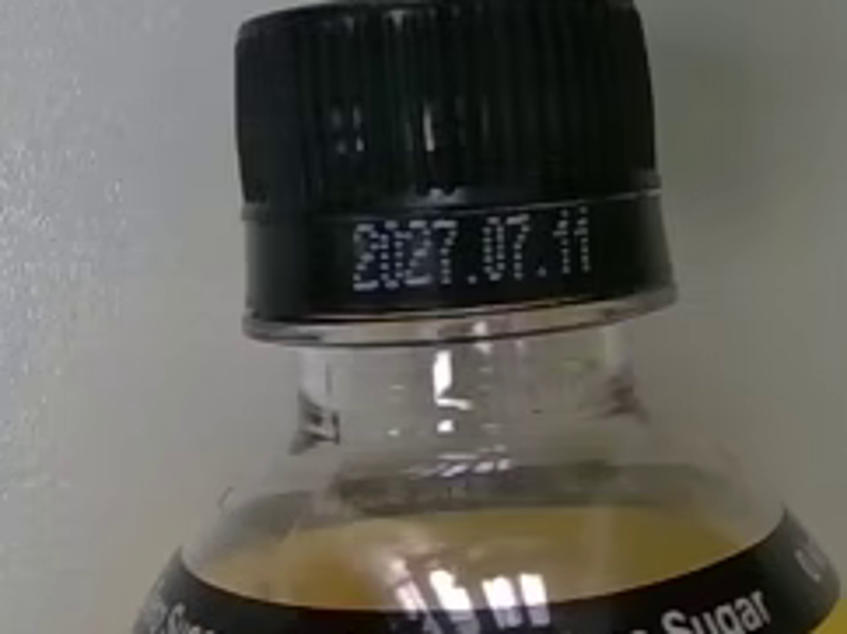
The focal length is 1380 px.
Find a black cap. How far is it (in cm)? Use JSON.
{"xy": [442, 148], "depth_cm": 9.0}
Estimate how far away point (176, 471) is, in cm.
13.4
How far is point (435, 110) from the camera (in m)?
0.090
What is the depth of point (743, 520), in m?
0.098
